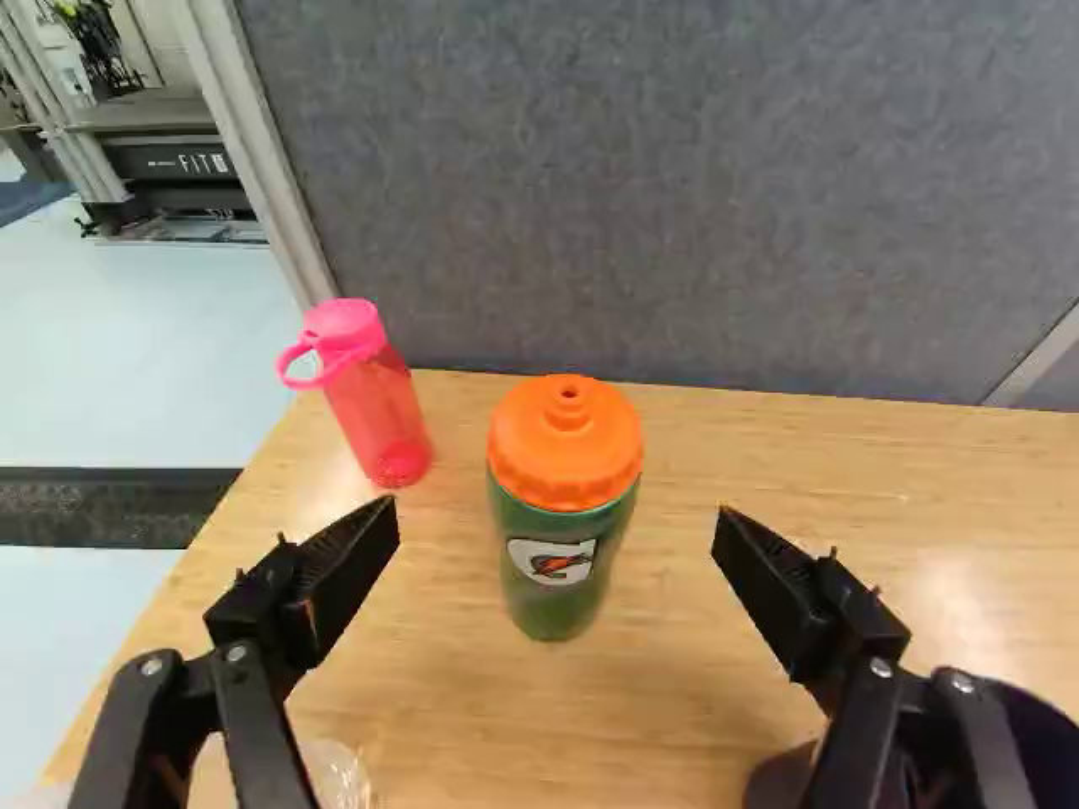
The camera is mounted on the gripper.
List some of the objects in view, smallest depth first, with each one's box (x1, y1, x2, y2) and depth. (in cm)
green bottle orange lid: [487, 374, 642, 512]; 16.1 cm
pink water bottle: [276, 298, 432, 487]; 29.9 cm

